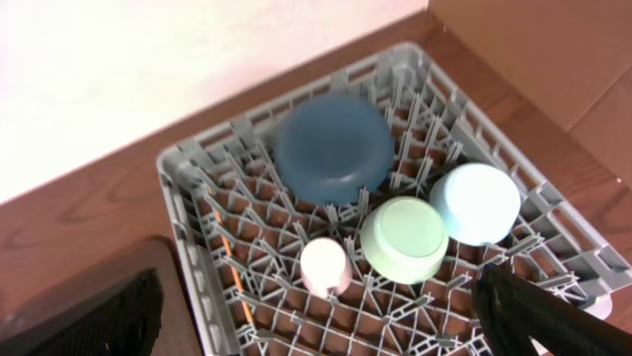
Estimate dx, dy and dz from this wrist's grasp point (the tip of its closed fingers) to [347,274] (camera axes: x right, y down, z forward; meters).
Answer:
(0.044, 0.092, 0.321)

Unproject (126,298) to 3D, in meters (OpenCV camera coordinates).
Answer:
(-0.046, 0.030, 0.078)

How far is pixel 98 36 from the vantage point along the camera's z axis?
49.0 centimetres

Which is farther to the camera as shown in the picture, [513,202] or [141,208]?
[141,208]

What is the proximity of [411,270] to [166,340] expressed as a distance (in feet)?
1.25

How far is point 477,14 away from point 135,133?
72.8cm

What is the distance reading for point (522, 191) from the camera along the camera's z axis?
46.1 cm

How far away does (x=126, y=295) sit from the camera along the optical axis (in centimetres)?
7.8

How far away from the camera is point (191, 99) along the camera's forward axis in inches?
25.82

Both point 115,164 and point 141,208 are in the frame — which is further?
point 115,164

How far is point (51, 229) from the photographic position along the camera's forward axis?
1.986ft

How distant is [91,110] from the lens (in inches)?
22.67

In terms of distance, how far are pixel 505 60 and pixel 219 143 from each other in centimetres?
56.2

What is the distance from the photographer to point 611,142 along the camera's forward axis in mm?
495

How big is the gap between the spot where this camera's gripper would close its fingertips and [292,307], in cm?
42.2

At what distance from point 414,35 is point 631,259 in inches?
21.78

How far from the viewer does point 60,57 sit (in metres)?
0.49

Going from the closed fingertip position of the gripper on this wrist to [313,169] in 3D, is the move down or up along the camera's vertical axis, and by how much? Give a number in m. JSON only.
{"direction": "up", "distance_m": 0.045}

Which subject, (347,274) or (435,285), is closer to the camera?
(347,274)

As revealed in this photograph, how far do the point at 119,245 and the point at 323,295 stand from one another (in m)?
0.39

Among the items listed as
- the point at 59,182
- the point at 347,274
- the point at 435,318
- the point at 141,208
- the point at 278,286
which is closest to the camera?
the point at 347,274

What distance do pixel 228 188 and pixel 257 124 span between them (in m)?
0.13

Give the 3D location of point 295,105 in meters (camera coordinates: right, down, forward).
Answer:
(-0.030, -0.124, 0.562)

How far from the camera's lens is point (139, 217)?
0.59m

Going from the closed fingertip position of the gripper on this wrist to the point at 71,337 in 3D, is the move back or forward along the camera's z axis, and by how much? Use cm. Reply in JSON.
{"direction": "back", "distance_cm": 3.3}

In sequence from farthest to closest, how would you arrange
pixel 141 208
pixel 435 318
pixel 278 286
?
pixel 141 208 → pixel 278 286 → pixel 435 318

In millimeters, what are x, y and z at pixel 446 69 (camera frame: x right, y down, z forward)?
(275, -219, 655)
